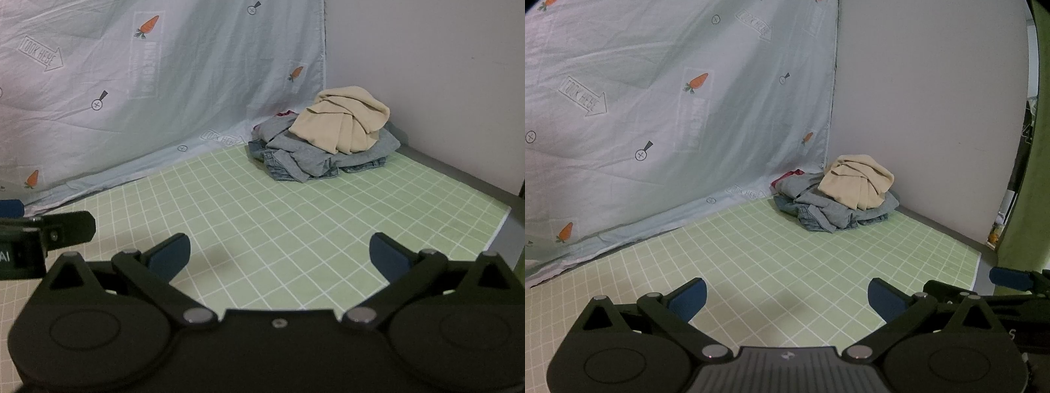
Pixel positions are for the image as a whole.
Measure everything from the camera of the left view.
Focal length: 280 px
The distance from the camera to the beige garment at pixel (342, 124) is 63 centimeters.
The real width of the beige garment at pixel (342, 124) is roughly 18 centimeters.
